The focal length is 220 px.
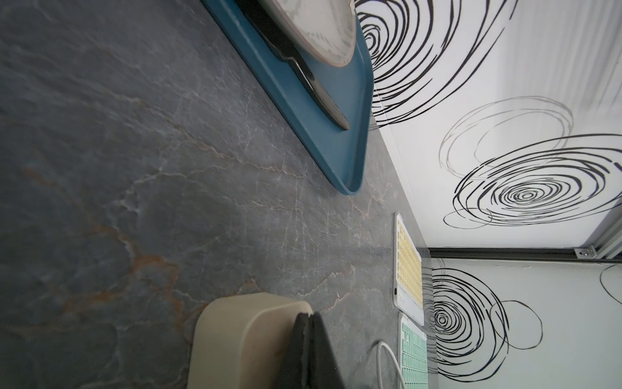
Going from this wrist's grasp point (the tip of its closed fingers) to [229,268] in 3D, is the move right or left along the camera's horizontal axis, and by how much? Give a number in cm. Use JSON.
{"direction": "left", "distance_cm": 3.8}

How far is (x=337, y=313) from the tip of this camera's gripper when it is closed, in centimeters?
10.1

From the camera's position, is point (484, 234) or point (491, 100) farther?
point (484, 234)

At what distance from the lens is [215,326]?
0.082 m

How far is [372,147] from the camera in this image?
32.1 centimetres

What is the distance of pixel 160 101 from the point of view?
3.37 inches

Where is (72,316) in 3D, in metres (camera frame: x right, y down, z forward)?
(-0.067, 0.031, 0.061)

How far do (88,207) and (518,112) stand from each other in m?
0.515

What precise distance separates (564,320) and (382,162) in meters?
0.723

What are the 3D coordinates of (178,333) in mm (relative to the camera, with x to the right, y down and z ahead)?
(-49, 48, 82)

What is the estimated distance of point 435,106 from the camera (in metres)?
0.368

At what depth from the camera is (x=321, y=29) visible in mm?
176

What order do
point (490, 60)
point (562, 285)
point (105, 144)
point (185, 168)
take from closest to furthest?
point (105, 144)
point (185, 168)
point (490, 60)
point (562, 285)

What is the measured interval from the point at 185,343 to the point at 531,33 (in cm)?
44.8

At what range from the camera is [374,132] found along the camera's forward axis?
1.109 ft

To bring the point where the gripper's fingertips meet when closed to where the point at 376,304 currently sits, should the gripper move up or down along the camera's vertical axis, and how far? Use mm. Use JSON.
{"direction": "down", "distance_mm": 74}

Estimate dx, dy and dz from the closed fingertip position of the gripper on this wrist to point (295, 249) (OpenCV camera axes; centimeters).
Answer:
(-0.9, -1.7, 5.1)

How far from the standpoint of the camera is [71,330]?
0.060m

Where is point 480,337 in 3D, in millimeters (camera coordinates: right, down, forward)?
(524, 401, 662)

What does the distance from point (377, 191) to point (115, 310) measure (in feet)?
0.984

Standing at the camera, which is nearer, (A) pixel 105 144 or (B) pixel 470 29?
(A) pixel 105 144

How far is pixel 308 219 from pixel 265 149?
2.32 inches

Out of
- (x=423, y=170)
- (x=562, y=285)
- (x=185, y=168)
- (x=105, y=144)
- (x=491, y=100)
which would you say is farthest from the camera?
(x=562, y=285)

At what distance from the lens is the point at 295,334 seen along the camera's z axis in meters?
0.078

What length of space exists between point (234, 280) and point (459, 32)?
1.239ft

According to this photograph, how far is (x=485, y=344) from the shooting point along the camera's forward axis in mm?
649

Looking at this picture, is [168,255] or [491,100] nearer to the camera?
[168,255]
